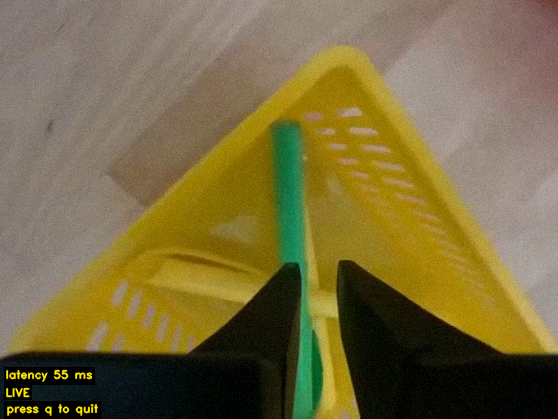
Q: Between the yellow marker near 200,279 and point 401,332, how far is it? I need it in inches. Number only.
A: 3.4
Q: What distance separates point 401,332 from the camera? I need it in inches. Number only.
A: 2.5
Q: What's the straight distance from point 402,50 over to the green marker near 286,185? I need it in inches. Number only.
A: 3.1
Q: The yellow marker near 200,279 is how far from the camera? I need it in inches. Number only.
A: 5.4
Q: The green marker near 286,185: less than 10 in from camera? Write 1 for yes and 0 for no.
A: 1
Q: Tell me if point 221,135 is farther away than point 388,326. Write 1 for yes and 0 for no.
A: 1
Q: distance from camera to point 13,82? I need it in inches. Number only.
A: 4.9
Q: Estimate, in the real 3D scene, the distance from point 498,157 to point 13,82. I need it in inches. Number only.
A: 7.8
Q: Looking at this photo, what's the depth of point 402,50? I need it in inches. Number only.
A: 6.0
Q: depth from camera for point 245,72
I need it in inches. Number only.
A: 5.5
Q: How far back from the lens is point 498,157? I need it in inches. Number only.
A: 6.9
